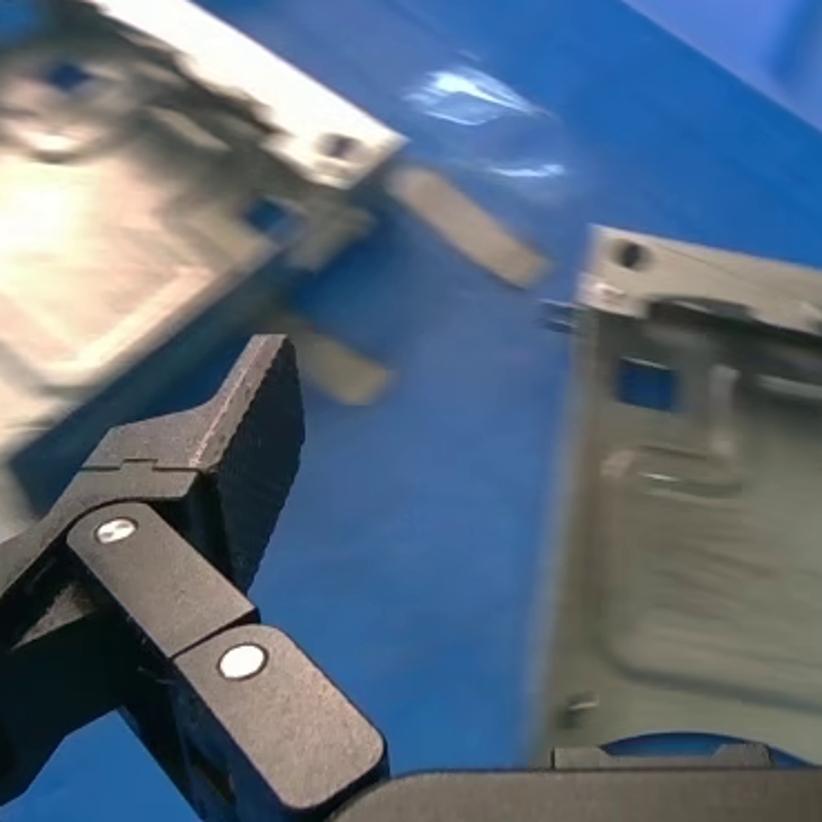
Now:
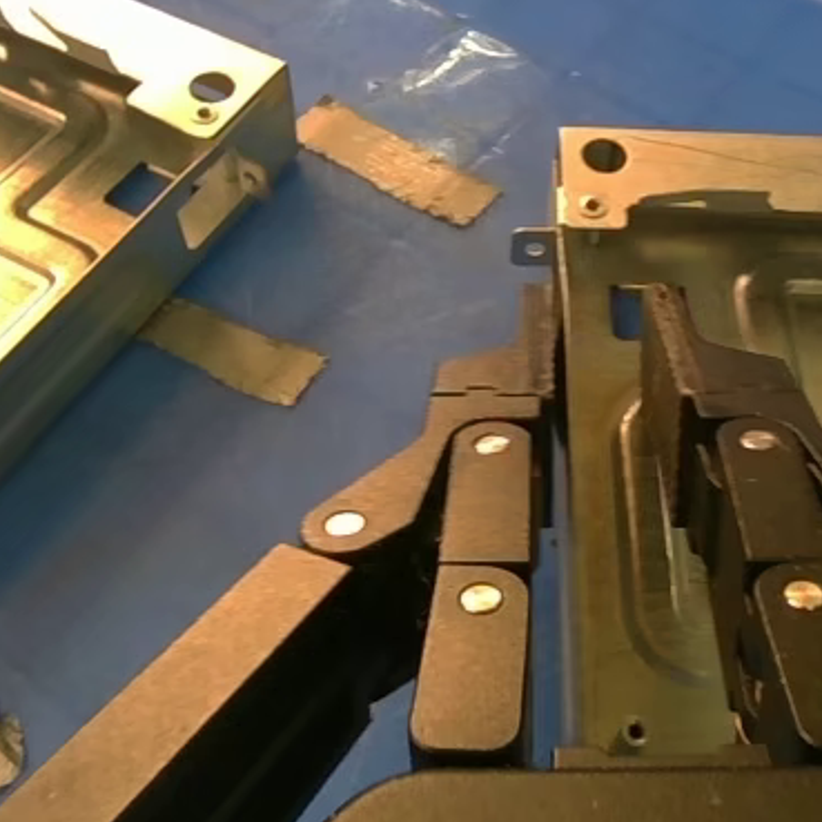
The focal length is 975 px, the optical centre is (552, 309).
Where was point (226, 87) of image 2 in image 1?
[344, 146]
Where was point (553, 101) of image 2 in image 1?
[604, 196]
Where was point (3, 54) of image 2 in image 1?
[167, 86]
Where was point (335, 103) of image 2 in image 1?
[432, 171]
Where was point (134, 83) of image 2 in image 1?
[274, 132]
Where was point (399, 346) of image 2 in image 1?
[452, 375]
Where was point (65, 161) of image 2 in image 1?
[208, 180]
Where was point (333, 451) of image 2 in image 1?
[388, 448]
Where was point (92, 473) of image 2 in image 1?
hidden
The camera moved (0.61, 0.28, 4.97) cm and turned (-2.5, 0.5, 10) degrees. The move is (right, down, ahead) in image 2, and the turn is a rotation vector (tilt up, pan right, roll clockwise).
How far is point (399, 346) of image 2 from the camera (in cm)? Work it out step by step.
Match in image 1: (452, 375)
Lens distortion: small
Without the rotation = (452, 375) rotated by (2.5, -0.5, -10) degrees = (453, 350)
Parallax in x = 453 - 399 = 54 px
Pixels from centre = 453 - 552 = -99 px
Depth = (focal length * move right - pixels from centre * move ahead) / parallax = (975 * 0.61 - (-99) * 4.97) / 54 = (594.75 - (-492.03)) / 54 = 1086.78 / 54 = 20.1 cm
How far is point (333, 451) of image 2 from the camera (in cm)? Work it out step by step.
Match in image 1: (388, 448)
Lens distortion: small
Without the rotation = (388, 448) rotated by (2.5, -0.5, -10) degrees = (403, 432)
Parallax in x = 403 - 333 = 70 px
Pixels from centre = 403 - 552 = -149 px
Depth = (focal length * move right - pixels from centre * move ahead) / parallax = (975 * 0.61 - (-149) * 4.97) / 70 = (594.75 - (-740.53)) / 70 = 1335.28 / 70 = 19.1 cm
